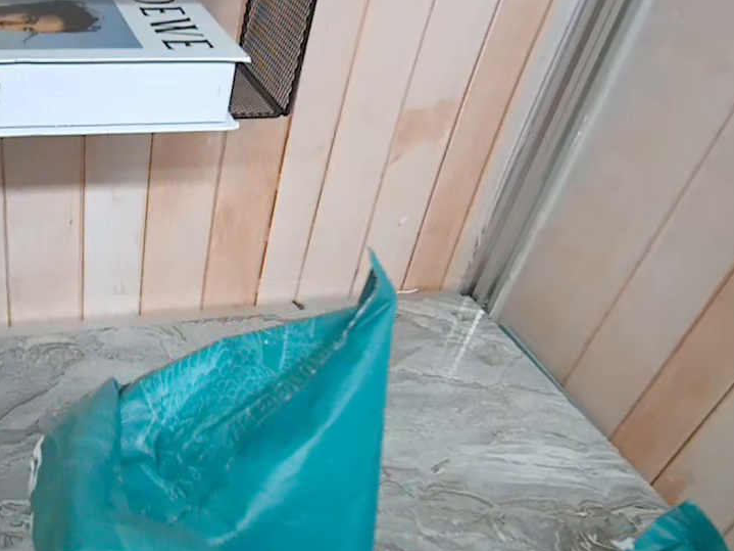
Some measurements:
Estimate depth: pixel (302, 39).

18.9in

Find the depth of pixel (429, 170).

31.2in

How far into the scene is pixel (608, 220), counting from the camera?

31.2in

